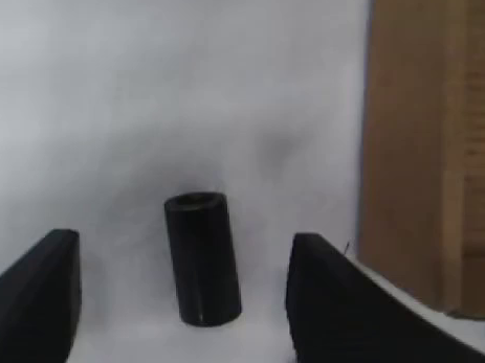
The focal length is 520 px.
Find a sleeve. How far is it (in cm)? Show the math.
Pixel: (202, 259)
Edge pixels: (193, 193), (213, 326)
Span in pixels = sqrt((213 - 193)**2 + (326 - 193)**2) = 134 px
Actual span ~ 3.8 cm
Depth = focal length * actual span / span in pixels = 520 * 3.8 / 134 = 14.7 cm
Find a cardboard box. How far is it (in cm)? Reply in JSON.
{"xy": [415, 112], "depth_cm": 13.5}
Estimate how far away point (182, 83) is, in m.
0.159
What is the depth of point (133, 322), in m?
0.160
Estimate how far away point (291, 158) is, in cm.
16.7
